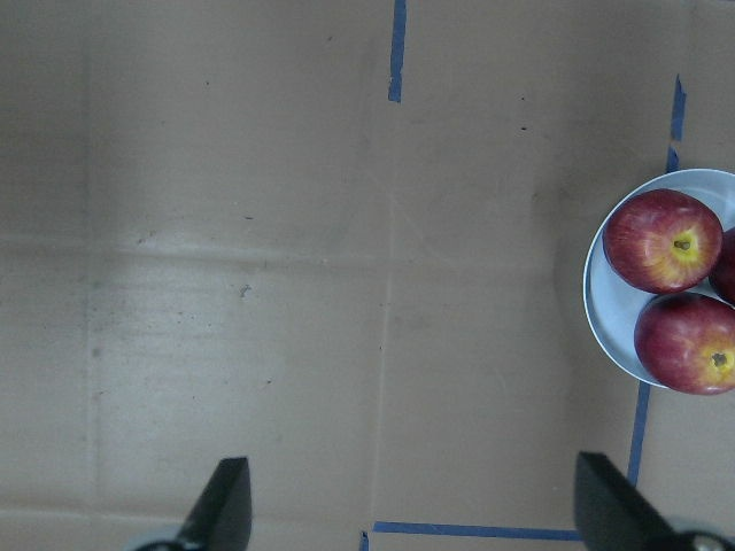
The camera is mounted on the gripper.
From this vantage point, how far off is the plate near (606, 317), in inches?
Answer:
about 18.0 inches
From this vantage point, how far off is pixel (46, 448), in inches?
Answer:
about 18.3 inches
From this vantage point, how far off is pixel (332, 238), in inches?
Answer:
about 17.6 inches
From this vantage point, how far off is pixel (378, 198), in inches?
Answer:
about 17.5 inches
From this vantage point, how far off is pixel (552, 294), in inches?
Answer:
about 18.0 inches
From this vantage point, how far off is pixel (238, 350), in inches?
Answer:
about 18.0 inches
